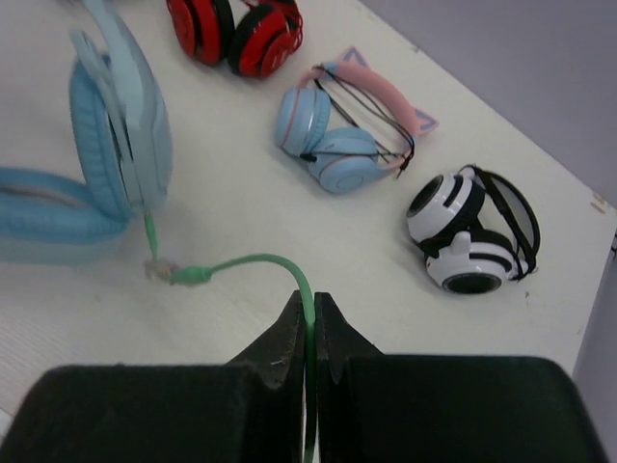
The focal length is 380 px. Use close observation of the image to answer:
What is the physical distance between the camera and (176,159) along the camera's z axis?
445 millimetres

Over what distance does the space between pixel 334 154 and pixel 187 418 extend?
0.405 m

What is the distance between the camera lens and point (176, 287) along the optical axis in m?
0.402

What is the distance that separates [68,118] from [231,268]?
0.823 feet

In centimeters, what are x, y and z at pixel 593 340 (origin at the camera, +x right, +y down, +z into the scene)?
(41.4, 15.6, 55.4)

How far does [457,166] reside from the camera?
563 millimetres

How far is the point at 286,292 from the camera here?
1.426 ft

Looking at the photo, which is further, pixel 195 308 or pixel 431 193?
pixel 431 193

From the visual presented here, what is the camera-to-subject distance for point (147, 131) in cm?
25.1

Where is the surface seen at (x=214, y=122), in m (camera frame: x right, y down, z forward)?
(-0.124, -0.140, 0.473)

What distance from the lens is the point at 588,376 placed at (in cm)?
53.1

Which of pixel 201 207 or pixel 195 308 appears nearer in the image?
pixel 195 308

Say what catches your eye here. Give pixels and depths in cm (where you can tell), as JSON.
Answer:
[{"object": "cable", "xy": [306, 297]}, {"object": "small connector", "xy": [178, 275], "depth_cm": 40.6}]

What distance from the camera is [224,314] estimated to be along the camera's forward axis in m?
0.408

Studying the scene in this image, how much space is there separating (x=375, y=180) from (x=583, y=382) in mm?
413

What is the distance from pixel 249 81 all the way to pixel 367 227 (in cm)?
25.0

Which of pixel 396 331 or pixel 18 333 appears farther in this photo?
pixel 396 331

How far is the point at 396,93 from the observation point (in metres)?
0.535
